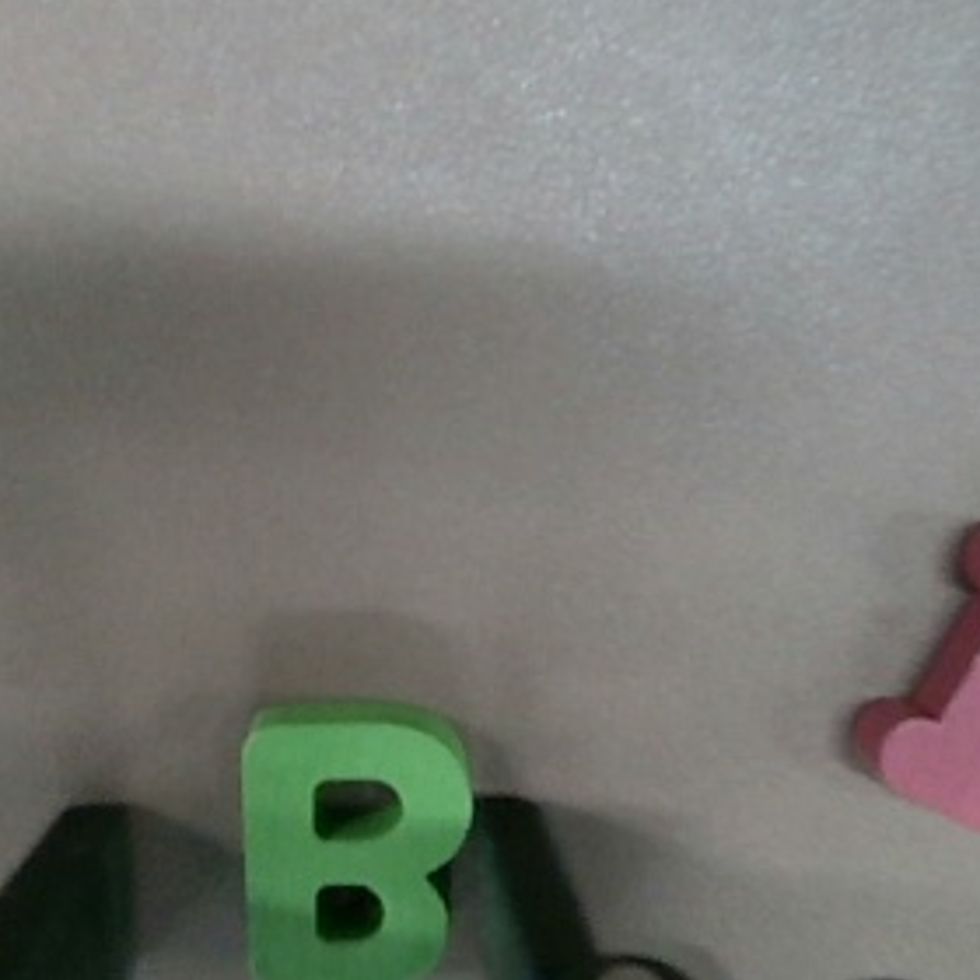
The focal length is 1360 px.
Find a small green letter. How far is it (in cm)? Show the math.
Position in the image: (355, 785)
Endpoints: (246, 848), (456, 848)
Apparent span = 456 - 246 = 210 px
Real span ≈ 2.2 cm
Distance = focal length * real span / apparent span = 1360 * 2.2 / 210 = 14.2 cm
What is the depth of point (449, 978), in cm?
15.4
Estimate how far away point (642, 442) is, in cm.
14.8
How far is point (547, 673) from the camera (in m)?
0.151
